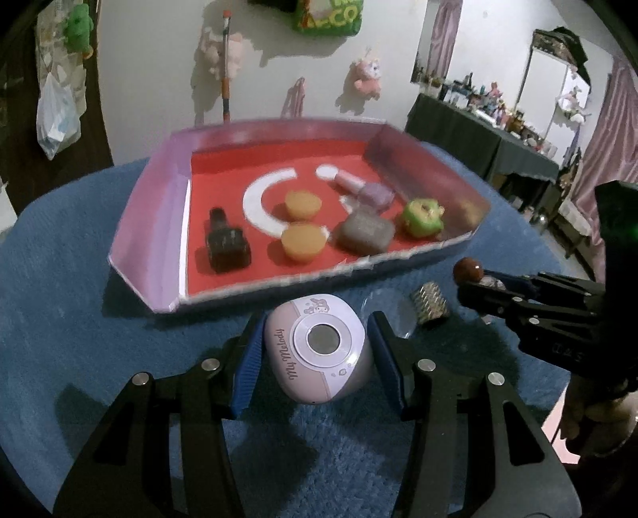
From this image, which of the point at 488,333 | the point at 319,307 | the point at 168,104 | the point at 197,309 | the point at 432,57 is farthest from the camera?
the point at 432,57

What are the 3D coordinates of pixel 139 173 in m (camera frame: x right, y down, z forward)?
(-0.272, -0.124, 0.292)

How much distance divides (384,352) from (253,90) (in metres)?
1.300

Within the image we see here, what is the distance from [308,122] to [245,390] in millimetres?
320

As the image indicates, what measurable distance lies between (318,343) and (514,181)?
243.4 centimetres

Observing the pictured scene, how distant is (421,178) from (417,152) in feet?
0.119

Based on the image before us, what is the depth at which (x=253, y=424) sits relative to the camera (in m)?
0.119

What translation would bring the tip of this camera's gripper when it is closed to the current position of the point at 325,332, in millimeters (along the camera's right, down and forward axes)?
(4, -2, -30)

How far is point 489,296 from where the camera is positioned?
138mm

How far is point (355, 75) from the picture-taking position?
42.09 inches

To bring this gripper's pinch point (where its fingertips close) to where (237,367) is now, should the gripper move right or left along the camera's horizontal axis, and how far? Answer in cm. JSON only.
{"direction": "left", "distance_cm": 2.7}

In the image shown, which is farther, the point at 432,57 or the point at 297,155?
the point at 432,57

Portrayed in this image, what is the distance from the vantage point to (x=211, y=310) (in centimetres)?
16.8

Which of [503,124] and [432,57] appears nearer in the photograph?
[432,57]

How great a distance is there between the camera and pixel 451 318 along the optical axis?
0.610 ft

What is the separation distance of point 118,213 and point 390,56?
4.897ft

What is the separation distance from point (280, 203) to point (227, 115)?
0.953 m

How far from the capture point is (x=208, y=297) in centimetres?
13.3

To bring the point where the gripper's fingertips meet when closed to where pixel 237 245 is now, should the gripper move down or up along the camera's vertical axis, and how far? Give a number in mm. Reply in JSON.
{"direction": "up", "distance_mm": 42}

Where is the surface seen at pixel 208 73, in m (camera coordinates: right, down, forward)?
(-0.518, -0.868, 0.853)

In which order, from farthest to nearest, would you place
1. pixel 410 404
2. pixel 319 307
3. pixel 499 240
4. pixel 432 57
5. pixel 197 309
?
pixel 432 57
pixel 499 240
pixel 197 309
pixel 319 307
pixel 410 404

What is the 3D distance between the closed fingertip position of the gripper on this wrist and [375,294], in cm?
4.8

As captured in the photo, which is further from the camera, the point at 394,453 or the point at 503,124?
the point at 503,124

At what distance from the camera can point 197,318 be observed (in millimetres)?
162

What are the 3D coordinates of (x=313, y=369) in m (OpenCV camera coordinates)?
(-0.001, 0.045, 0.090)

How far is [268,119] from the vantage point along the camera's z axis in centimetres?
28.0

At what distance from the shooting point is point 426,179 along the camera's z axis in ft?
0.929
